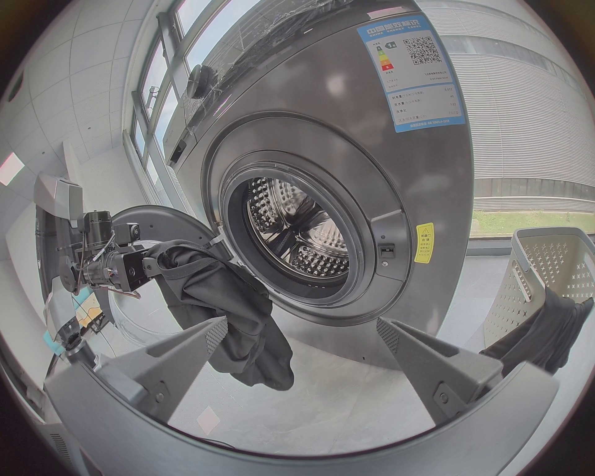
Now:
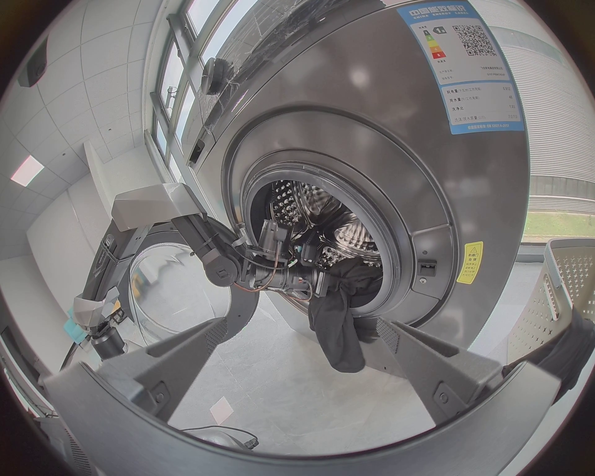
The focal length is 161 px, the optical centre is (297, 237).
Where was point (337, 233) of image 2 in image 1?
[312, 233]
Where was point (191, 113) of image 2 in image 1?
[174, 115]
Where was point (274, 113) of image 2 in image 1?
[251, 118]
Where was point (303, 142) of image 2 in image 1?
[275, 143]
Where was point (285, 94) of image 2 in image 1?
[261, 102]
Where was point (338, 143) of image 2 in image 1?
[304, 144]
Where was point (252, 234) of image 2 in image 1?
[230, 231]
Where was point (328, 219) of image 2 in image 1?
[303, 219]
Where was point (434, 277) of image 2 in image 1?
[395, 259]
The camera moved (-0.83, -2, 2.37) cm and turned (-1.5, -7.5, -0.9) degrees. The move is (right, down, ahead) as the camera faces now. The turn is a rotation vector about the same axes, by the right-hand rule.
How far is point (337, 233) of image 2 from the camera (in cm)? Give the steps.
Same point in image 1: (312, 233)
Lens distortion: small
Without the rotation = (312, 233) rotated by (1.5, 7.5, 0.9) degrees = (334, 229)
Shift in y = 229 − 233 = -4 px, too small to triangulate
Estimated depth ≈ 59.7 cm
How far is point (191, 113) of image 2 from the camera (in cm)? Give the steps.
Same point in image 1: (174, 115)
Lens distortion: too large to triangulate
Estimated depth ≈ 24.9 cm
